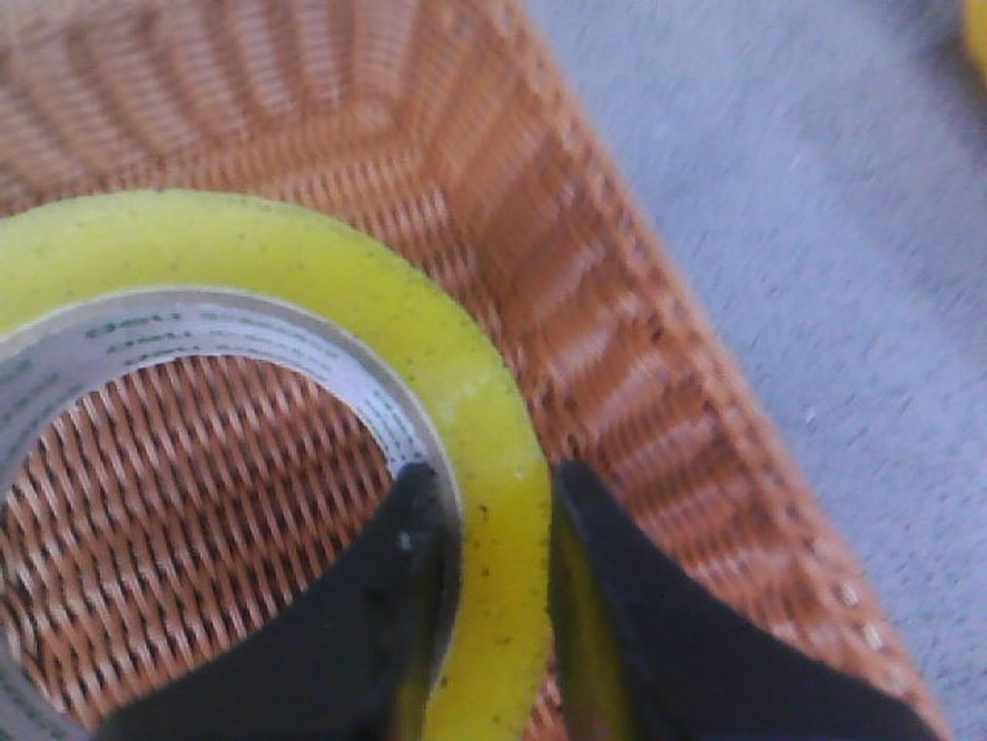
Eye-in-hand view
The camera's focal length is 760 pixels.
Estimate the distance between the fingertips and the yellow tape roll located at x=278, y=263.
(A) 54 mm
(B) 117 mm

A

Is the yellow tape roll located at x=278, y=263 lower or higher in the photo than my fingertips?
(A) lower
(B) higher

B

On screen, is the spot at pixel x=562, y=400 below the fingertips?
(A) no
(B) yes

A

